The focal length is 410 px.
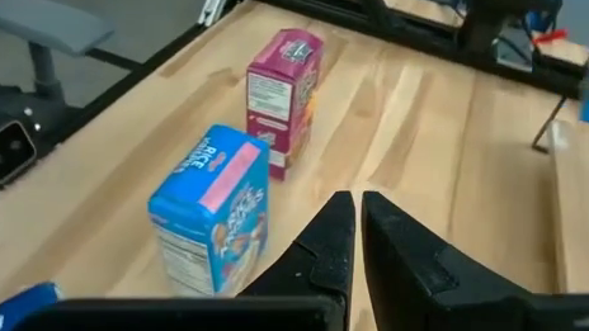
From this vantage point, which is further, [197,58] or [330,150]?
[197,58]

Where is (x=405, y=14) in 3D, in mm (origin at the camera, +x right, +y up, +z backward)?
(177, 241, -637)

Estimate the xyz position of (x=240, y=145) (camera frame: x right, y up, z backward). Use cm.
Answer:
(-3.3, 1.3, -26.0)

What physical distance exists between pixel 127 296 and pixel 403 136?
0.317 meters

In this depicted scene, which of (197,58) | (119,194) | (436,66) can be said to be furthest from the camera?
(436,66)

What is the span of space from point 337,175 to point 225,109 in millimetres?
152

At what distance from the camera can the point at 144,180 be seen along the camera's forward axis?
15.64 inches

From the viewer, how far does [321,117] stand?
18.88 inches

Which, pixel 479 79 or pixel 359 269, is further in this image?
pixel 479 79

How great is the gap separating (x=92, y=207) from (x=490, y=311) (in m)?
0.386

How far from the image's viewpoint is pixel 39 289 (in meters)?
0.196

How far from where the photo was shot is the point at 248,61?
1.785 ft

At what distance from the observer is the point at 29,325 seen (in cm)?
3.7

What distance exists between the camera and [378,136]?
18.34 inches

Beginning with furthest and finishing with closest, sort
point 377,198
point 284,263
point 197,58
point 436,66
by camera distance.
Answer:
1. point 436,66
2. point 197,58
3. point 377,198
4. point 284,263

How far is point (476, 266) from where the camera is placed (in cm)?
6.5

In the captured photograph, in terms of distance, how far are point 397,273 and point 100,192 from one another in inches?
14.44

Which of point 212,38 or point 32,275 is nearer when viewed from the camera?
point 32,275

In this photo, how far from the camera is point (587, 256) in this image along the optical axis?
0.322 m

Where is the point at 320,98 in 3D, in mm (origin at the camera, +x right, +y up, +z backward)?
(32, 83, -504)

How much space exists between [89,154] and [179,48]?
0.665ft

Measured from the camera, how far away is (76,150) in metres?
0.416

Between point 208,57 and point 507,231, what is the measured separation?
0.408 metres
